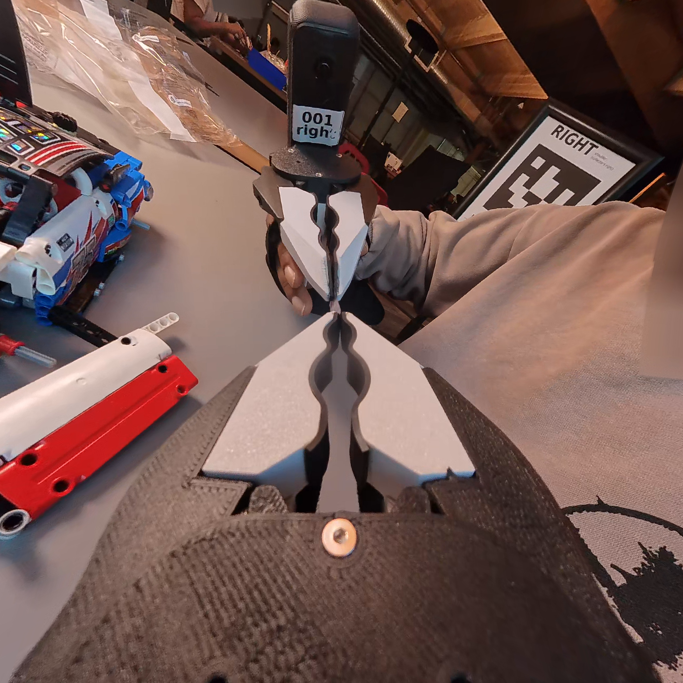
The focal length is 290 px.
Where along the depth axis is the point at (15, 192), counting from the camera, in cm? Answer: 15.9 cm.
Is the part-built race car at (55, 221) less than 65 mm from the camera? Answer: Nope.
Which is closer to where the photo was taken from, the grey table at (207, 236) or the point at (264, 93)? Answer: The grey table at (207, 236).
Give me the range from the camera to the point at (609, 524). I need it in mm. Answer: 185 mm.
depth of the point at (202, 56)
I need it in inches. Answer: 44.4 in.
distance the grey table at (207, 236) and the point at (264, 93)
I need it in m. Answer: 2.616 m.
